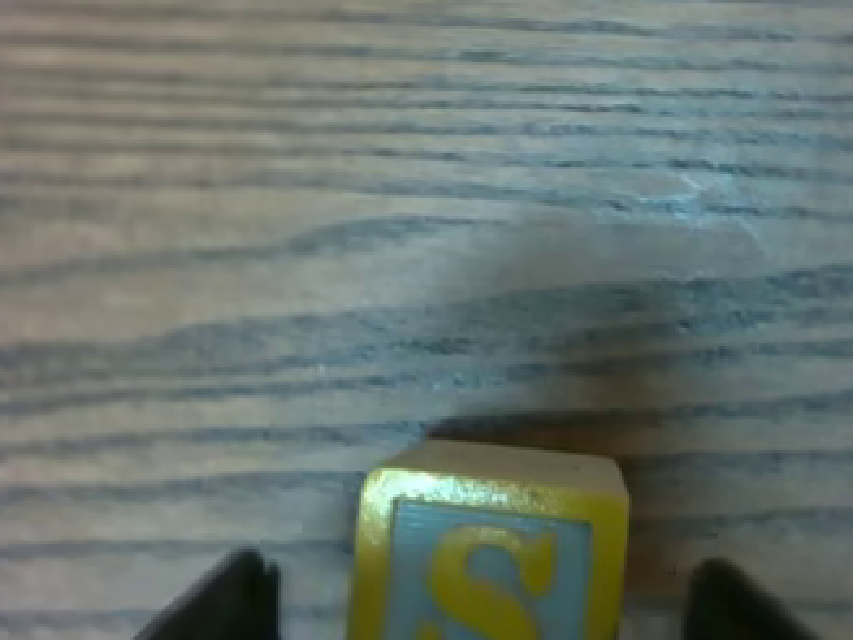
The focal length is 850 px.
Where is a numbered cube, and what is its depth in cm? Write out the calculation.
Position in the image: (490, 537)
Endpoints: (353, 584), (617, 612)
Span in the image = √((617 − 353)² + (612 − 584)²) = 265 px
Real span ≈ 2.8 cm
Distance = focal length × real span / span in the image = 850 × 2.8 / 265 = 9.0 cm
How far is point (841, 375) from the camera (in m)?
0.121
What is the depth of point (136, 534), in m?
0.128
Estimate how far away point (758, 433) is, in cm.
12.1
